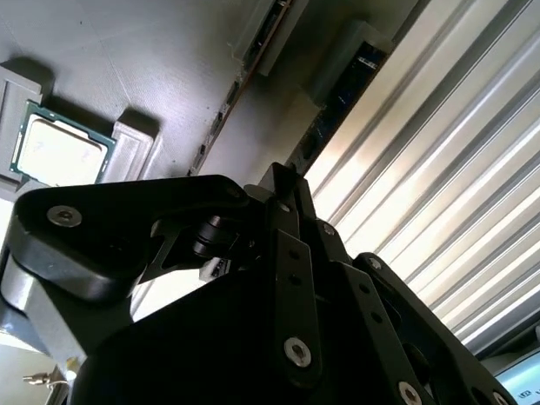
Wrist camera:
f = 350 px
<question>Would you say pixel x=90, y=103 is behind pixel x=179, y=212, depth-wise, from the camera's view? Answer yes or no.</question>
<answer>Yes</answer>
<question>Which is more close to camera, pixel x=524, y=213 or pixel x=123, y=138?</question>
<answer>It looks like pixel x=123, y=138 is nearer.</answer>
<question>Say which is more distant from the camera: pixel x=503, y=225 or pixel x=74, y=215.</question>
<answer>It's pixel x=503, y=225.</answer>
